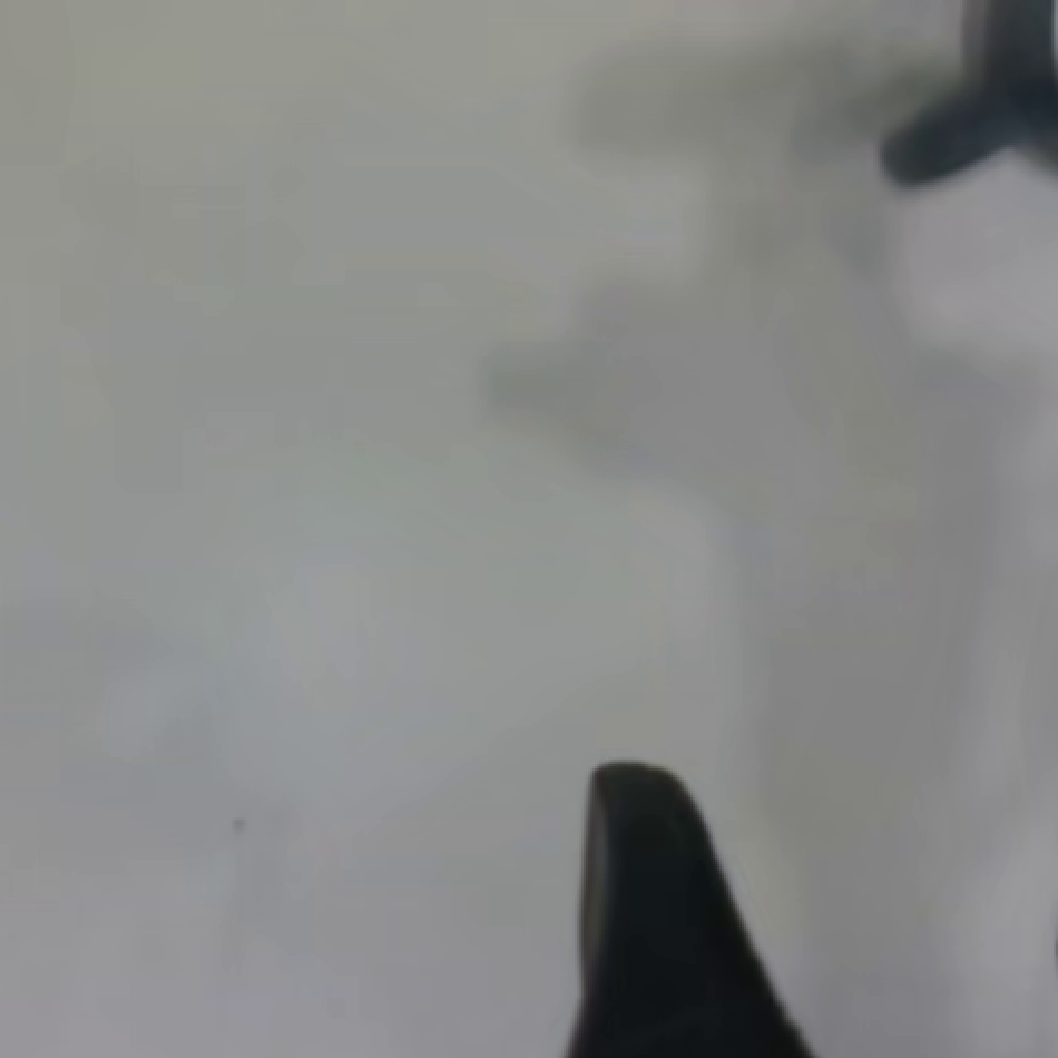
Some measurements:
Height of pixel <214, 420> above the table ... 0 cm
